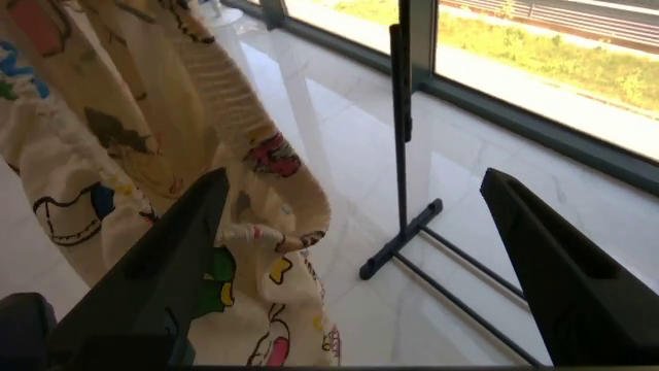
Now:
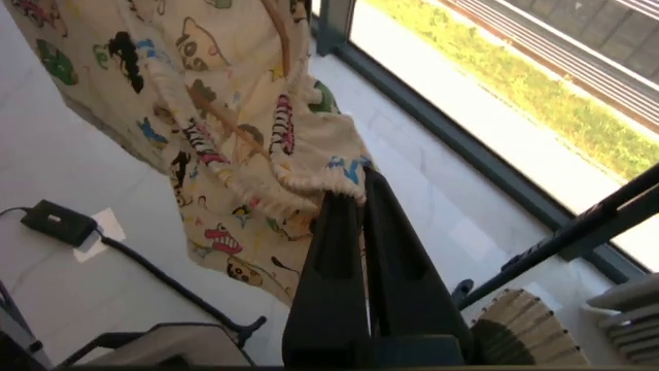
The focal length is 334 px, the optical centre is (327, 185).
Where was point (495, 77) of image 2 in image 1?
[598, 81]
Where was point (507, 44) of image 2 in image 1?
[604, 43]
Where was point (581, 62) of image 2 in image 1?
out of view
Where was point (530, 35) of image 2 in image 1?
[637, 25]
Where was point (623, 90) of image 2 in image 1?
out of view
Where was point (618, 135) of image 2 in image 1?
out of view
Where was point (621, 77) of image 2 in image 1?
out of view
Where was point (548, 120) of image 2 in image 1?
out of view
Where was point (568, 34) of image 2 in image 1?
out of view
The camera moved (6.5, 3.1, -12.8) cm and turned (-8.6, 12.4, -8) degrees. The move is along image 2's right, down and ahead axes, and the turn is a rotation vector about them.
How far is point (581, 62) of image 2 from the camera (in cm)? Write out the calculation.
Same point in image 1: out of view, so can't triangulate
Depth ≈ 166.3 cm
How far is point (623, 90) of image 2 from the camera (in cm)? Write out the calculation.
Same point in image 1: out of view, so can't triangulate
Depth ≈ 158.0 cm
